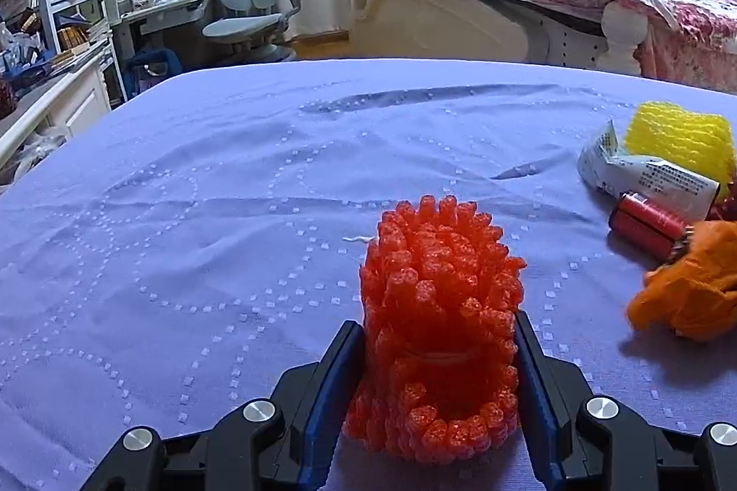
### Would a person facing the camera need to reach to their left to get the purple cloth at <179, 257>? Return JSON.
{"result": "no"}

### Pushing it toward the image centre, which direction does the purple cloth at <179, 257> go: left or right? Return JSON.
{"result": "right"}

